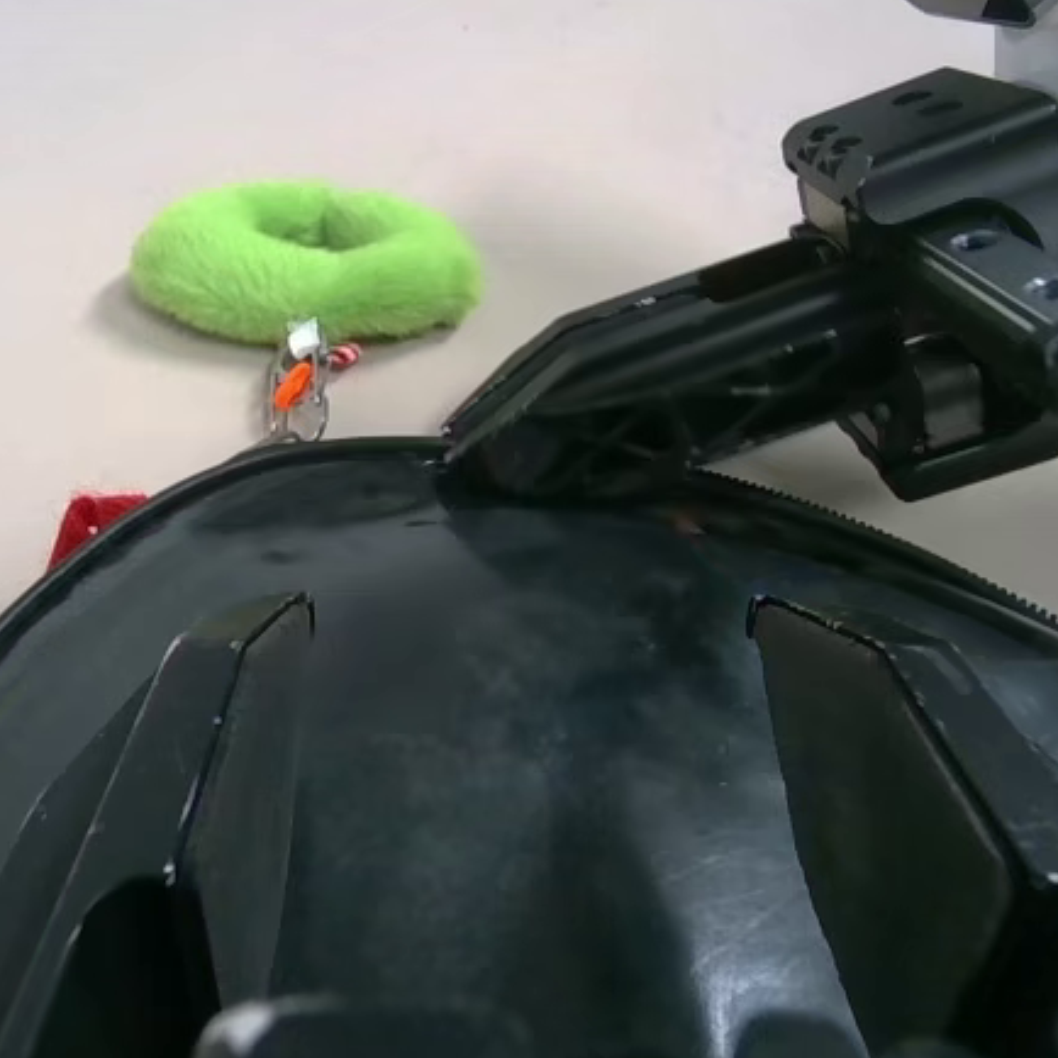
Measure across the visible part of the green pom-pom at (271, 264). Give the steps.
True size ≈ 8.0 cm
Edge pixels: (132, 264), (476, 264)
Size in the image = 476 - 132 = 344 px
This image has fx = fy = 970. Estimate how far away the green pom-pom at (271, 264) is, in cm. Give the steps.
Distance = focal length × true size / size in the image = 970 × 8.0 / 344 = 22.6 cm
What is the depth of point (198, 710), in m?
0.072
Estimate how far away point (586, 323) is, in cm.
16.2
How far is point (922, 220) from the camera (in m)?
0.134
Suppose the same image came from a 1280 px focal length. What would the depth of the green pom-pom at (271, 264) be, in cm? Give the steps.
Distance = focal length × true size / size in the image = 1280 × 8.0 / 344 = 29.8 cm
